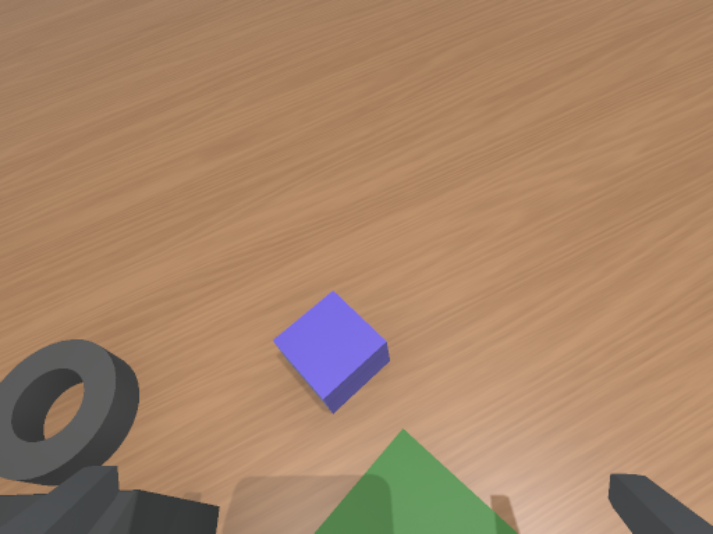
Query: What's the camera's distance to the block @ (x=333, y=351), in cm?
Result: approximately 18.1 cm
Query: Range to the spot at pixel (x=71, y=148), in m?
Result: approximately 0.321 m
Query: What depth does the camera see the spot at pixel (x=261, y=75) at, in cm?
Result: approximately 34.0 cm
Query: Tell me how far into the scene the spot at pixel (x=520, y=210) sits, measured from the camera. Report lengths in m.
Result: approximately 0.235 m
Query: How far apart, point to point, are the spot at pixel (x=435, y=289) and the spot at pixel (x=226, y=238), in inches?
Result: approximately 4.9 in
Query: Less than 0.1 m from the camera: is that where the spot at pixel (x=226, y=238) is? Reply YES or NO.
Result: NO
